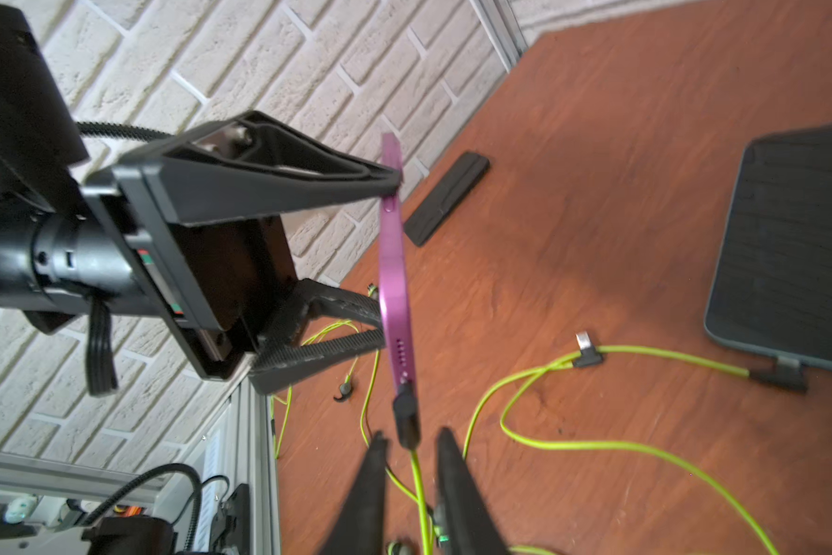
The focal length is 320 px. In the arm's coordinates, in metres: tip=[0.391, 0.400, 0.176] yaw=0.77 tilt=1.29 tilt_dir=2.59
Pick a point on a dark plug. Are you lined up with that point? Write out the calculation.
Dark plug: pixel (405, 416)
Spot straight below the gripper: (587, 511)
Error right in the image ≈ -0.002 m
Error up in the image ≈ 0.007 m
Image right, in the arm's axes = (cos(yaw), sin(yaw)) = (cos(0.77), sin(0.77)) = (0.718, 0.696)
Image up, in the arm's axes = (-sin(yaw), cos(yaw)) = (-0.696, 0.718)
Move = error right × image right + error up × image up = -0.002 × (0.718, 0.696) + 0.007 × (-0.696, 0.718) = (-0.006, 0.004) m
Goal = tip + move = (0.391, 0.400) + (-0.006, 0.004) = (0.385, 0.404) m
Distance to move = √((-0.006)² + 0.004²) = 0.007 m
Lined up (within 0.02 m)? 0.007 < 0.02, so yes
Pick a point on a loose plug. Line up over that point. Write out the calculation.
Loose plug: pixel (586, 352)
Spot straight below the gripper: (587, 511)
Error right in the image ≈ 0.029 m
Error up in the image ≈ 0.080 m
Image right, in the arm's axes = (cos(yaw), sin(yaw)) = (cos(0.77), sin(0.77)) = (0.718, 0.696)
Image up, in the arm's axes = (-sin(yaw), cos(yaw)) = (-0.696, 0.718)
Move = error right × image right + error up × image up = 0.029 × (0.718, 0.696) + 0.080 × (-0.696, 0.718) = (-0.035, 0.078) m
Goal = tip + move = (0.391, 0.400) + (-0.035, 0.078) = (0.356, 0.478) m
Distance to move = √((-0.035)² + 0.078²) = 0.085 m
Lined up before moving (within 0.02 m)? 0.085 ≥ 0.02, so no
